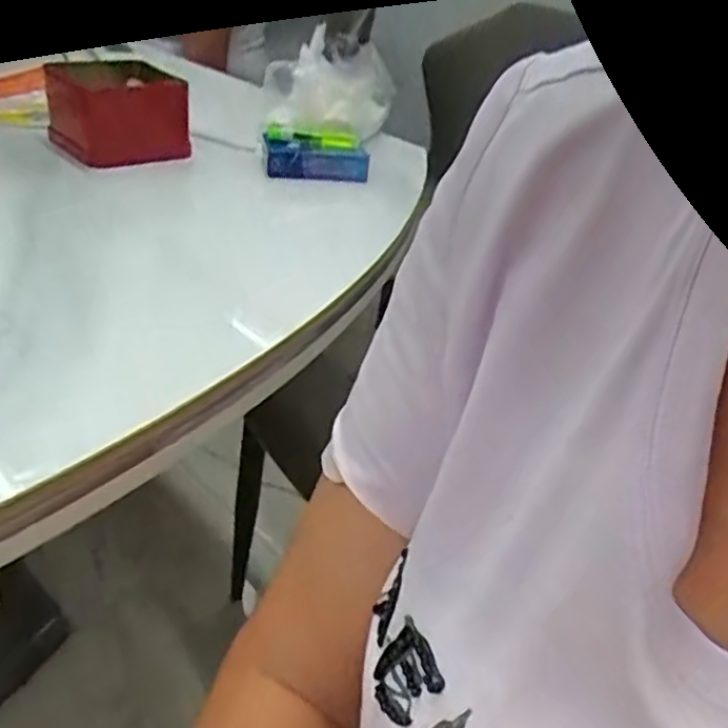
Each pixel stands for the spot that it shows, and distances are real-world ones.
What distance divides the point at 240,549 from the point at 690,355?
3.198ft

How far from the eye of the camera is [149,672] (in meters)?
1.20

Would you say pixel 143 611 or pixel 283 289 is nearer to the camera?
pixel 283 289

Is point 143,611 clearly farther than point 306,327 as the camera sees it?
Yes

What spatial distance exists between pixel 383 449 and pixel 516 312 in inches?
2.94

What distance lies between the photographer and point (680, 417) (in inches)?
7.14

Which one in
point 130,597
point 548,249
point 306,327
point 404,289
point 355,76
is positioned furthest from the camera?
point 130,597

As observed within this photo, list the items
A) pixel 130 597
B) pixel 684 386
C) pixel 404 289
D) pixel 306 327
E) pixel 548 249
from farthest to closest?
pixel 130 597 → pixel 306 327 → pixel 404 289 → pixel 548 249 → pixel 684 386

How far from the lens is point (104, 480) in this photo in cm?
31.8

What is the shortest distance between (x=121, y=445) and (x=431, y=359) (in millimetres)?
151

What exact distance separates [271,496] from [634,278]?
1.08 metres

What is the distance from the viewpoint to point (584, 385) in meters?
0.21

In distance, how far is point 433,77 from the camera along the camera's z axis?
0.81 metres

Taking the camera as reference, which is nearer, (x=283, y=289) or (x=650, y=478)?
(x=650, y=478)

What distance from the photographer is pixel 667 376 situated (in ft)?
0.61

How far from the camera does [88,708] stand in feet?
3.72

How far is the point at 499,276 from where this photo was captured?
0.23 m

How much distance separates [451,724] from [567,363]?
4.46 inches

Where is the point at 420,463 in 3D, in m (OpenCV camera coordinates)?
(0.020, 0.035, 0.253)

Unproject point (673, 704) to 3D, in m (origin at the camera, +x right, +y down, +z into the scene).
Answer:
(0.076, 0.084, 0.175)

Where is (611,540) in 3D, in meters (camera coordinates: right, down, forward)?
(0.066, 0.047, 0.189)

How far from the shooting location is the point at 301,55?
68.7 cm

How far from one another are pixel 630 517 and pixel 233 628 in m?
1.24
